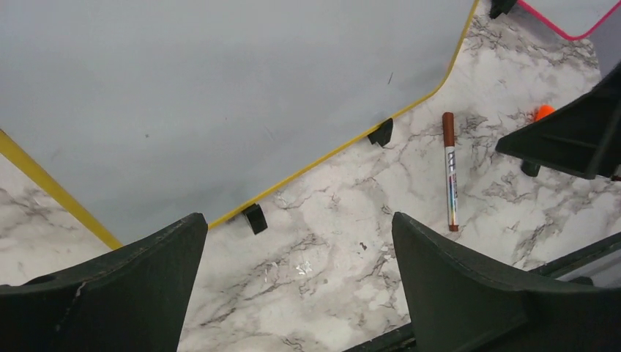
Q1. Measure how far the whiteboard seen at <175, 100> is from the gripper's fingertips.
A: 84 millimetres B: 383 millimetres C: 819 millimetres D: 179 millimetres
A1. A

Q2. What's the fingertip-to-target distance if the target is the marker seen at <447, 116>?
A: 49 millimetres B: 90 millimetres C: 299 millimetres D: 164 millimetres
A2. C

